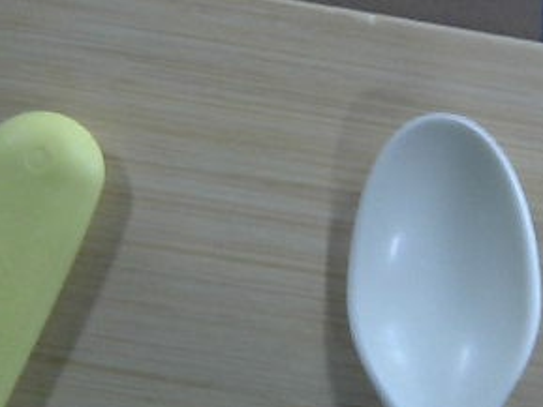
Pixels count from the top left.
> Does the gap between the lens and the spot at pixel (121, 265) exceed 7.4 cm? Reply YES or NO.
YES.
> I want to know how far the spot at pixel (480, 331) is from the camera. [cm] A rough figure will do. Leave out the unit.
15
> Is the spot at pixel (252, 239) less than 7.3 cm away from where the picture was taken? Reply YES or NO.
NO.
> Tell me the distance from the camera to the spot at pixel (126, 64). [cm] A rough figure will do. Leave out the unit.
17
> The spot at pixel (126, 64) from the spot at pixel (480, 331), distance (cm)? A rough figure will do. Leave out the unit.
8
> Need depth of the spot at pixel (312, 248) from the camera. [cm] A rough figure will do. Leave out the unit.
17
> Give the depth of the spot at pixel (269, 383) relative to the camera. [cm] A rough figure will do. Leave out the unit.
16
